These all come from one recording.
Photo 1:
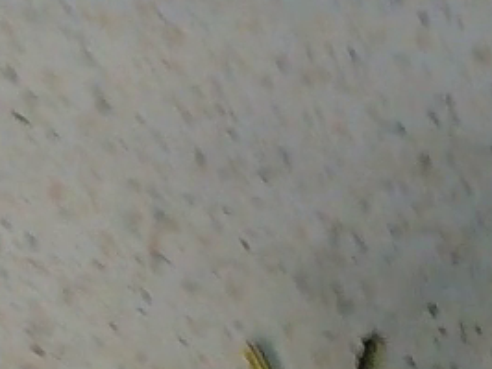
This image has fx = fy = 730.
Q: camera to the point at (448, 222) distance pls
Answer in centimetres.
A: ~14.4 cm
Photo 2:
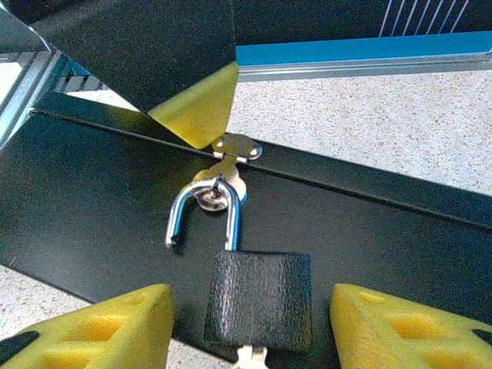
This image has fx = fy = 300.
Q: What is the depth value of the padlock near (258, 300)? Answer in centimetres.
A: ~8.5 cm
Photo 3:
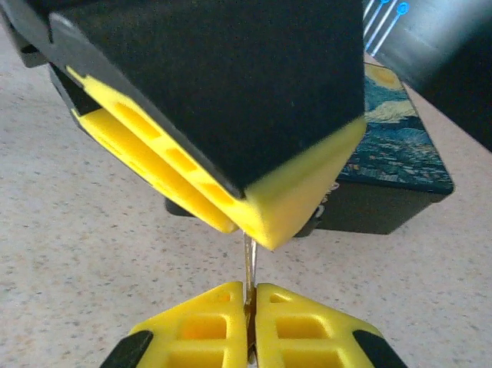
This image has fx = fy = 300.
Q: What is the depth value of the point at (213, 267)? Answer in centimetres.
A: ~25.3 cm
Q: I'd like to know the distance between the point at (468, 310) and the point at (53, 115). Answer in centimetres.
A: ~45.5 cm
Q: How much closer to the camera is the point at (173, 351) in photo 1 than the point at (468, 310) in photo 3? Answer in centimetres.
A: 12.9 cm
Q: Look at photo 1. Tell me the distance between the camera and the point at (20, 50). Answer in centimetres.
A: ~17.1 cm
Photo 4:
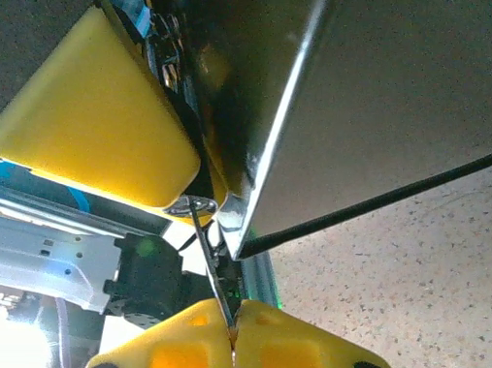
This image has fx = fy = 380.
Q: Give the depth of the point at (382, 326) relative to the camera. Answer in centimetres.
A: ~27.2 cm
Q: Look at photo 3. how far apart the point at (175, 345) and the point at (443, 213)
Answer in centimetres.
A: ~38.9 cm
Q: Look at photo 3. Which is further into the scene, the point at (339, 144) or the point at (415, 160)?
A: the point at (415, 160)
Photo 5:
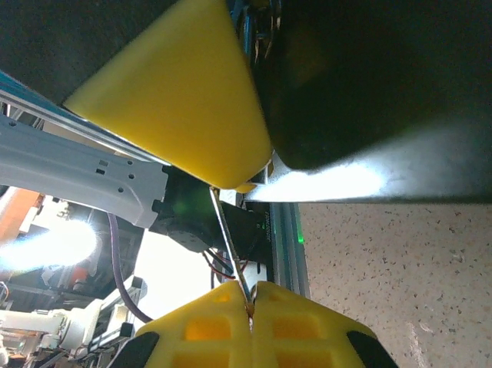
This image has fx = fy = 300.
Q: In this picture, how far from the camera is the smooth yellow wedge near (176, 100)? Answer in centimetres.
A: ~5.4 cm
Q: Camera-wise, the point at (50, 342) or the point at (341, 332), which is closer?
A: the point at (341, 332)
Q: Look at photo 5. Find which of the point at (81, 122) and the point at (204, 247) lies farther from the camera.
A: the point at (81, 122)
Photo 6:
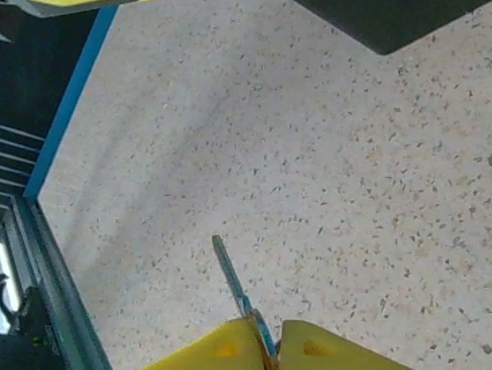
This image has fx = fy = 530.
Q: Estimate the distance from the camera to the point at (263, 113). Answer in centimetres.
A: ~34.6 cm
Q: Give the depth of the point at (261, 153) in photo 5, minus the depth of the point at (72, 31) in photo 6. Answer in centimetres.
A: -64.6 cm
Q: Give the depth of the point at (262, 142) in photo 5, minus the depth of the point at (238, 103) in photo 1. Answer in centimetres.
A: -9.1 cm
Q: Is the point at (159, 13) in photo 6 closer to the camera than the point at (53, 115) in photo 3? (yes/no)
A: no
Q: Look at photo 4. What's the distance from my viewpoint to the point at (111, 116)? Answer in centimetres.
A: ~6.9 cm
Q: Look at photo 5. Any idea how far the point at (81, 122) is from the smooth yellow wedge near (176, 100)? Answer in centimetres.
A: ~68.0 cm
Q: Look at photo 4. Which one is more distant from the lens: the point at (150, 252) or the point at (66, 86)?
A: the point at (150, 252)
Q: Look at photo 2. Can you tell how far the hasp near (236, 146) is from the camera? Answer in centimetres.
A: ~13.0 cm
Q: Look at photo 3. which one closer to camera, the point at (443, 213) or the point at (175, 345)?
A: the point at (175, 345)
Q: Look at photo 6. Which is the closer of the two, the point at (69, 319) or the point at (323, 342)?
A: the point at (323, 342)
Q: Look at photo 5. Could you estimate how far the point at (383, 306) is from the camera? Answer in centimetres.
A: ~23.9 cm
